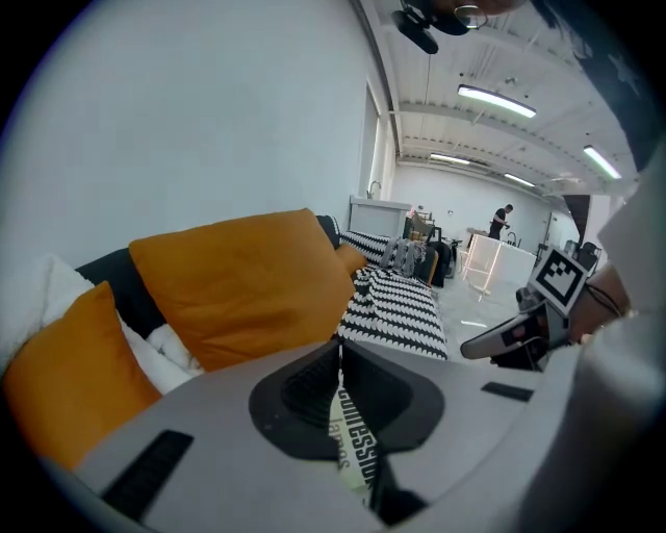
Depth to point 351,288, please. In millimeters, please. 538 millimeters
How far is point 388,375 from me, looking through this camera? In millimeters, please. 65 millimeters
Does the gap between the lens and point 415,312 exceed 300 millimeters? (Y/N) Y
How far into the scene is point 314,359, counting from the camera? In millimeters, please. 82 millimeters
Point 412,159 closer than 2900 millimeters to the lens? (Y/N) N
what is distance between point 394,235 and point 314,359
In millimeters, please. 1285 millimeters
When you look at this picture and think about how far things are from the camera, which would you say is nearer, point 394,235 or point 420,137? Point 394,235
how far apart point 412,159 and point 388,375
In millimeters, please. 6072 millimeters
